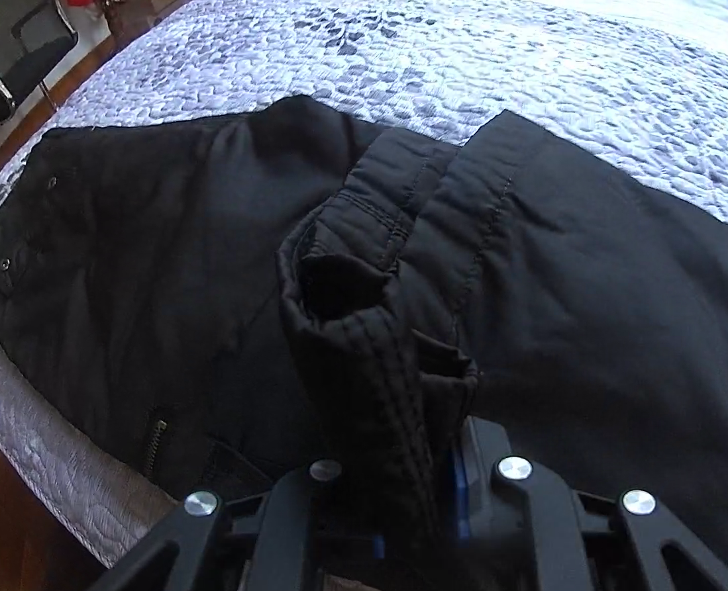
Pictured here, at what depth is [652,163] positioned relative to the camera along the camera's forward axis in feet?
0.85

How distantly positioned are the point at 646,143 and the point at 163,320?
391 millimetres

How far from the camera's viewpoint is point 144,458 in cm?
18.0

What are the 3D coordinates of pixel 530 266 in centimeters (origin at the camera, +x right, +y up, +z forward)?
(6.6, 1.2, 15.1)

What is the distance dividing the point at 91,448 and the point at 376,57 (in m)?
0.43

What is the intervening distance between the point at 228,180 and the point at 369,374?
209 mm

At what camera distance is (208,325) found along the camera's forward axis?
0.662 ft

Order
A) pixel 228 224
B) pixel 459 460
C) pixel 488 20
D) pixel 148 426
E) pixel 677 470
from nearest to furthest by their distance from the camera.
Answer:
1. pixel 459 460
2. pixel 677 470
3. pixel 148 426
4. pixel 228 224
5. pixel 488 20

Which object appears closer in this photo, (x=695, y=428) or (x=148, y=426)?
(x=695, y=428)

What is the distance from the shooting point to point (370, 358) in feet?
0.21

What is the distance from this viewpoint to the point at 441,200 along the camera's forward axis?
17.1cm

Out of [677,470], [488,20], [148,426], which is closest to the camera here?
[677,470]

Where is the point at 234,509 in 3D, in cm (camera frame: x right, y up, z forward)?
(-2.9, -4.5, 7.5)

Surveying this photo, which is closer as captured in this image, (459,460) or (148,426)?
(459,460)

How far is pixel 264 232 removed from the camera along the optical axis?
0.707 ft

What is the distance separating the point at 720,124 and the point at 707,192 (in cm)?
15.3

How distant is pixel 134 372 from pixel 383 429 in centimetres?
19.0

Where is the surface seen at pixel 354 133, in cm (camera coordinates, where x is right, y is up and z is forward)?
(-0.8, 10.0, 23.8)

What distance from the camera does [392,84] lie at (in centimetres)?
34.5

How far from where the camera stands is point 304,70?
379mm

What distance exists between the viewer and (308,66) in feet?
1.25

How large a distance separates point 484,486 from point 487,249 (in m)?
0.10

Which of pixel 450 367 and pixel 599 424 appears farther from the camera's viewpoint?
pixel 599 424
